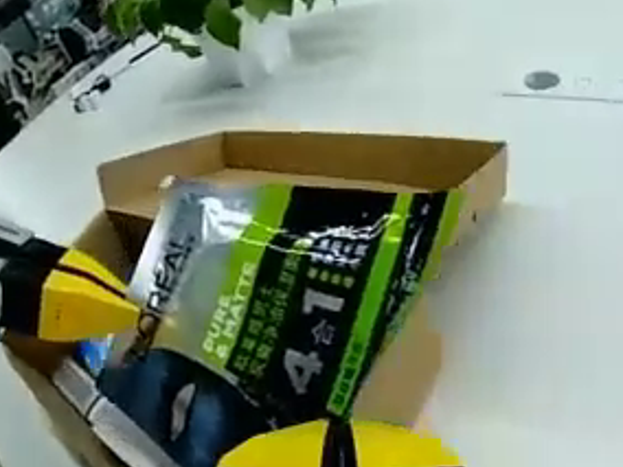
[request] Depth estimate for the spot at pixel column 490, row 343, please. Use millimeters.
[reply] 258
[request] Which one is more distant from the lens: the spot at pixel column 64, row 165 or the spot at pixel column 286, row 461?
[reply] spot at pixel column 64, row 165
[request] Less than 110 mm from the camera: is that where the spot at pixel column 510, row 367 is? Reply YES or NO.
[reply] NO.
